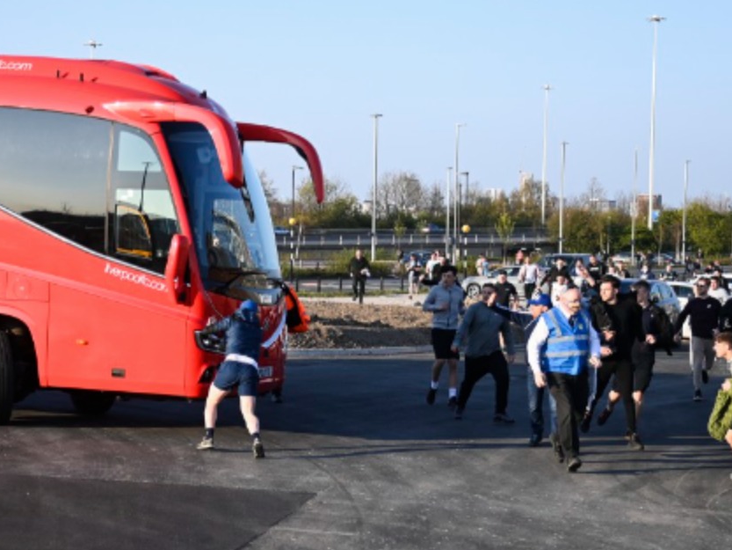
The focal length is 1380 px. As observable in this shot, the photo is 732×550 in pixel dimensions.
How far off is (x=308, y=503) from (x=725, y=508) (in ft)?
11.3

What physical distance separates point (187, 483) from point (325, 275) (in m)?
54.9

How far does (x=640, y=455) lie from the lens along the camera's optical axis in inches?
553

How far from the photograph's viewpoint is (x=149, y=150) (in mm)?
13824

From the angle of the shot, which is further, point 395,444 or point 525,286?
point 525,286

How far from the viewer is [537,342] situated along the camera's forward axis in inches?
520

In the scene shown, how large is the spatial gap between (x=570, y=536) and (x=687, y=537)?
88 centimetres

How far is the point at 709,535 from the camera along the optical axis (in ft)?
33.6

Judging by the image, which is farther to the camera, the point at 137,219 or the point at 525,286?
the point at 525,286

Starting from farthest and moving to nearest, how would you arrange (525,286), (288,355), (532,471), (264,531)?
(525,286) > (288,355) > (532,471) > (264,531)

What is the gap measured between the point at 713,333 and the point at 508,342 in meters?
4.50

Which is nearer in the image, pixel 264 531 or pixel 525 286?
pixel 264 531

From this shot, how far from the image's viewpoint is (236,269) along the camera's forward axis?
1416 centimetres

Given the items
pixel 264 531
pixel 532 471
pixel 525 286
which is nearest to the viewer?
pixel 264 531

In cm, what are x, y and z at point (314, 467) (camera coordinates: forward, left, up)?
(1269, 48, -177)

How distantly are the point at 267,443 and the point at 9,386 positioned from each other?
2.70 metres

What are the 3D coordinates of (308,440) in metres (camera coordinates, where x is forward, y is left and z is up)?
(14.38, 0.60, -1.72)

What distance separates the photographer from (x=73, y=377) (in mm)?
13945

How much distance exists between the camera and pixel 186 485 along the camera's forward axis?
11.6 metres

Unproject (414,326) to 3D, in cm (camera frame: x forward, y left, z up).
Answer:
(3315, -116, -122)

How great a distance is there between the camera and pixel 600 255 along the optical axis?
7974cm

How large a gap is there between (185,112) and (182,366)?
2501 mm

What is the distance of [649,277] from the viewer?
149ft
